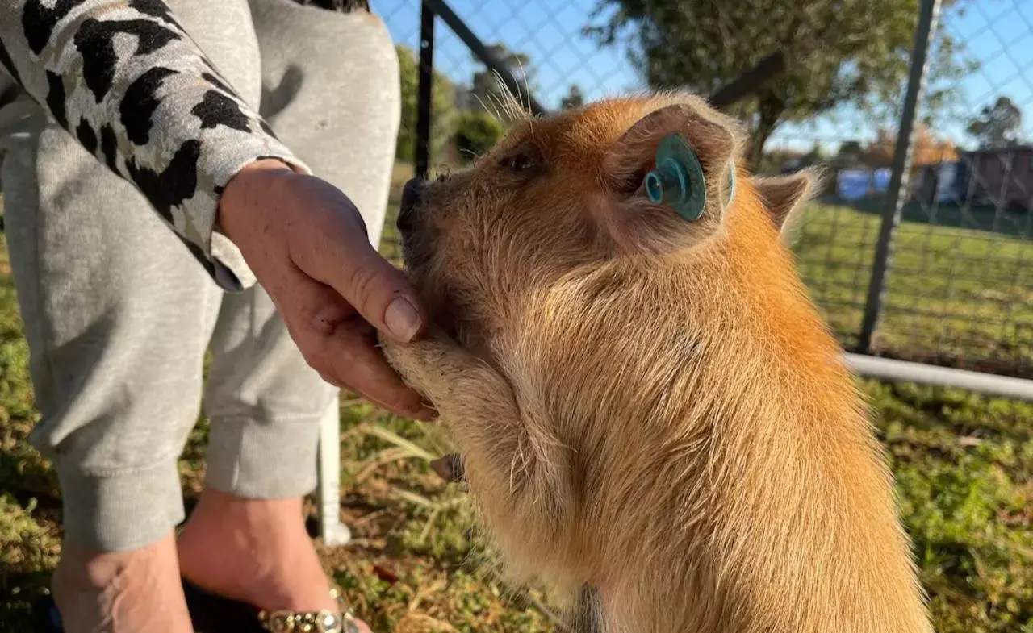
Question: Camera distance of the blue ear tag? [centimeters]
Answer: 37.7 cm

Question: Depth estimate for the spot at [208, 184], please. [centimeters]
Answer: 40.4 cm

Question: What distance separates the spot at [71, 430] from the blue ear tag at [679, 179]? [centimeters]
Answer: 27.5 cm

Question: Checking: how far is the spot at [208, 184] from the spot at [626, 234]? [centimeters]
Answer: 15.6 cm

